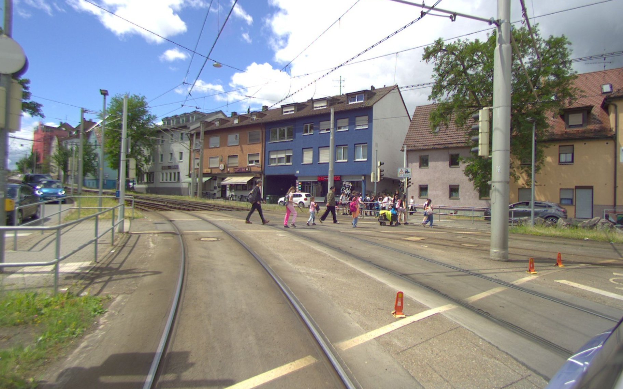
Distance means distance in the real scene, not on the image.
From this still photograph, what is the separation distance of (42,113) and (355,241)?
107 ft

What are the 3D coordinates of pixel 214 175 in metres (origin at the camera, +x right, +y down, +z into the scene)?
(-13.38, -2.54, 46.27)

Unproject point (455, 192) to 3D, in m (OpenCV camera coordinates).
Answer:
(12.30, -0.18, 29.06)

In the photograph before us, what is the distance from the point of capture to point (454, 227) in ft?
50.8

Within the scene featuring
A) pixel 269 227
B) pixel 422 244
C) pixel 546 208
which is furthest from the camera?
pixel 546 208

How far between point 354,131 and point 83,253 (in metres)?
29.8

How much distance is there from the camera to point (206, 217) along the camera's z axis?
15087mm

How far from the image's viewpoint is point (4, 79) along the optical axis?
5.64 metres

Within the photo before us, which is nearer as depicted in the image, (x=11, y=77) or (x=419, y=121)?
(x=11, y=77)

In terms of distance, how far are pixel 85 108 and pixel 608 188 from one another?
3891 centimetres

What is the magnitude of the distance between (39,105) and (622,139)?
45075 millimetres

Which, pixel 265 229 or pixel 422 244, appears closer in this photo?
pixel 422 244

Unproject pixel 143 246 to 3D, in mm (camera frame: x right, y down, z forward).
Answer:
(-4005, 1184, 8027)

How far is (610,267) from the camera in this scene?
7.16m

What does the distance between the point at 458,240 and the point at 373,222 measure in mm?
6076

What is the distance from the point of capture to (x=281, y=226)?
13145 millimetres

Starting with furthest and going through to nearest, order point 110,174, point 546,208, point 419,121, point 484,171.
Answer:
point 110,174, point 419,121, point 484,171, point 546,208

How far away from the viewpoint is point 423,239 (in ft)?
35.0

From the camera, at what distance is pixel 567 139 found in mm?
24586

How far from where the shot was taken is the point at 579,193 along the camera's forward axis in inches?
954

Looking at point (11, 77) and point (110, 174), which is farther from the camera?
point (110, 174)

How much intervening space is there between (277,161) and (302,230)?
2943 centimetres

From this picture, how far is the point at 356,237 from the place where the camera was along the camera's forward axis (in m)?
10.7
